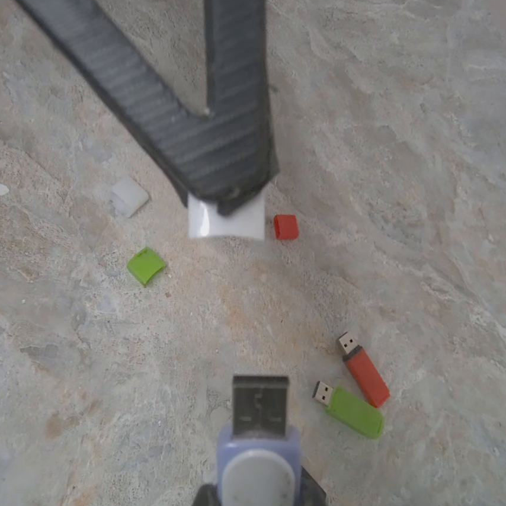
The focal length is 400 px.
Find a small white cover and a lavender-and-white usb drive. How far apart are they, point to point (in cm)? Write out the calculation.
Small white cover: pixel (226, 227), depth ≈ 8.3 cm
Lavender-and-white usb drive: pixel (260, 450), depth ≈ 8.2 cm
Offset across the image ≈ 4.3 cm
Depth offset = 8.3 - 8.2 = 0.1 cm
Distance = sqrt(offset across the image^2 + depth offset^2) = sqrt(4.3^2 + 0.1^2) = 4.3 cm
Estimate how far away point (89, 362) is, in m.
0.238
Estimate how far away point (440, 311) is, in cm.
34.6
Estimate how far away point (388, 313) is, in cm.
32.7
